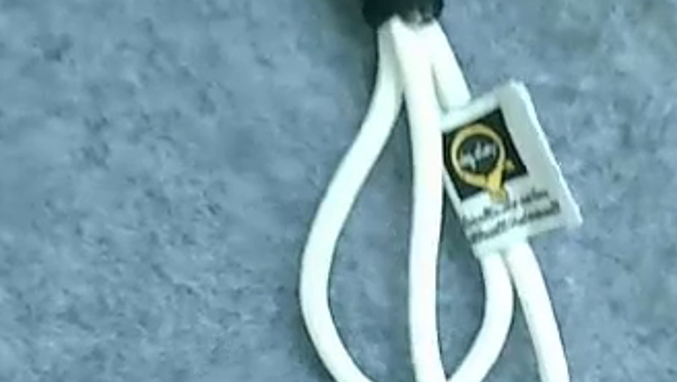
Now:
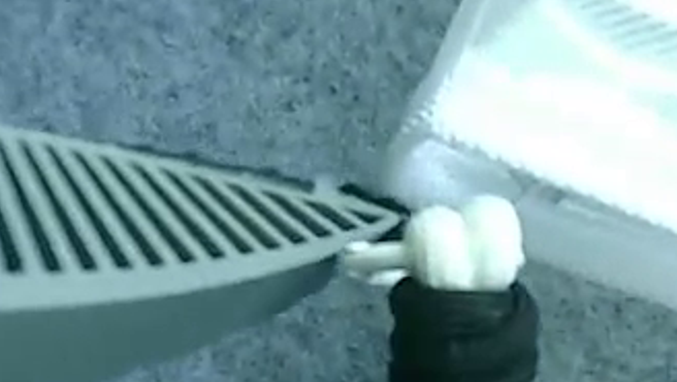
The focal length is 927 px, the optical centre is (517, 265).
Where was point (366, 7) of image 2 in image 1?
out of view
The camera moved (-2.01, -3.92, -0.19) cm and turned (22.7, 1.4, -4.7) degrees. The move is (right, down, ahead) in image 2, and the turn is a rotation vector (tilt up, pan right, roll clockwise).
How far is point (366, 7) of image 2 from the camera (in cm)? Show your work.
Match in image 1: out of view, so can't triangulate
Estimated depth ≈ 20.6 cm
